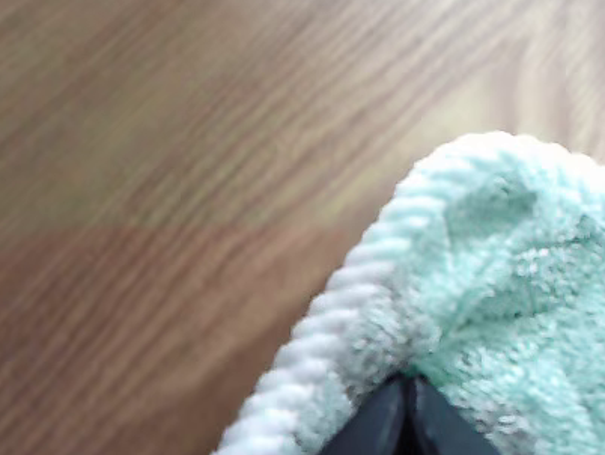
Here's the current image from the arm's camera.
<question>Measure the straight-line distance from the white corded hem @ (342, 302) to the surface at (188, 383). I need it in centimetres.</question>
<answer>3.5 cm</answer>
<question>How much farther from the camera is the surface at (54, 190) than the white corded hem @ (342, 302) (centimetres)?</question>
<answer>2.9 cm</answer>
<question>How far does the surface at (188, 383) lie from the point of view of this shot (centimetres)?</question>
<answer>13.8 cm</answer>
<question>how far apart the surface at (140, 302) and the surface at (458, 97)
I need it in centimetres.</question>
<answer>8.6 cm</answer>
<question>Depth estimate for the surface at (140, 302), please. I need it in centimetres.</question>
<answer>14.6 cm</answer>
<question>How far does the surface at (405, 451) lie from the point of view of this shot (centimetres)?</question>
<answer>11.6 cm</answer>
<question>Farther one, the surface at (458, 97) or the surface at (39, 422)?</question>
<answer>the surface at (458, 97)</answer>
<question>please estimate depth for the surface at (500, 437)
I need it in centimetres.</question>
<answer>12.2 cm</answer>
